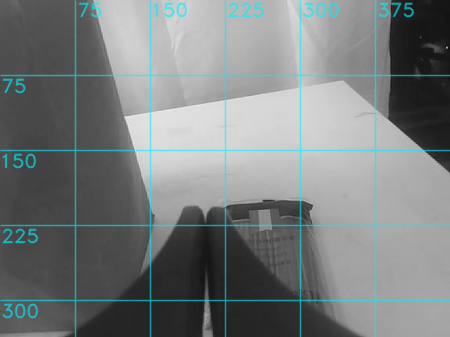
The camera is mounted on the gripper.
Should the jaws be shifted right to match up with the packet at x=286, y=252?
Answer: Yes
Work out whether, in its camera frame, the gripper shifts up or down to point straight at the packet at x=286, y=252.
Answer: down
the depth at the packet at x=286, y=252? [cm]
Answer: 33.6
